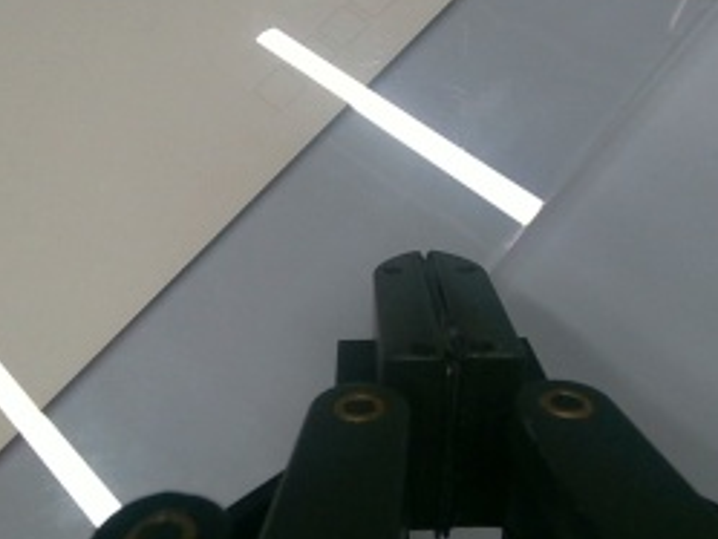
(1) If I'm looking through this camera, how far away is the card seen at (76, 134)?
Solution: 14.6 cm.
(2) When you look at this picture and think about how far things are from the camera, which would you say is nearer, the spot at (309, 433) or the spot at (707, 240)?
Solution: The spot at (309, 433).
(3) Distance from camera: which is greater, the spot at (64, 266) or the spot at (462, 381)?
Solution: The spot at (64, 266).
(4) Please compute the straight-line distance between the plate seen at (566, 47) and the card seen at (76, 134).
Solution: 11.3 cm.
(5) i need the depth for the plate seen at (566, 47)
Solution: 13.7 cm.
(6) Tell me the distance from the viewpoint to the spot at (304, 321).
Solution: 12.3 cm.
